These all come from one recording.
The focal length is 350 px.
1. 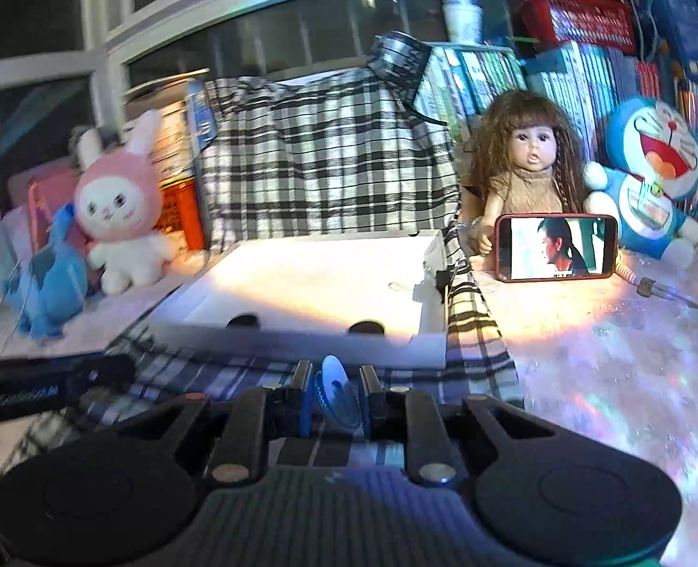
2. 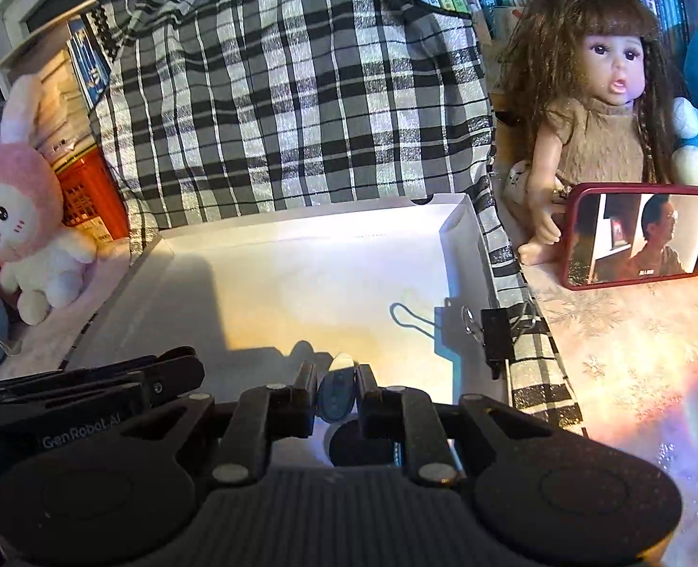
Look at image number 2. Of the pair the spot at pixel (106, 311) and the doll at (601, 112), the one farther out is the spot at pixel (106, 311).
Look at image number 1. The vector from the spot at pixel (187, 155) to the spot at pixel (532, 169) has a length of 54.3 centimeters.
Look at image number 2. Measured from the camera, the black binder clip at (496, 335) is 16.8 centimeters away.
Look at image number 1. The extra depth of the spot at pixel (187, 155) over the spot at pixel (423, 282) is 15.2 centimeters.
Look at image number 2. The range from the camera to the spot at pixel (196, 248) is 32.8 centimeters.
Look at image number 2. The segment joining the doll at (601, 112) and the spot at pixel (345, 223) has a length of 23.6 centimeters.
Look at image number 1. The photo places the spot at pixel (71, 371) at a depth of 13.0 centimeters.
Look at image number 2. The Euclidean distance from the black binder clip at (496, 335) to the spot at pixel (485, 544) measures 14.2 centimeters.
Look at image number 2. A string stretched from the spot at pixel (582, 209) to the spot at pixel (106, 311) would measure 37.2 centimeters.
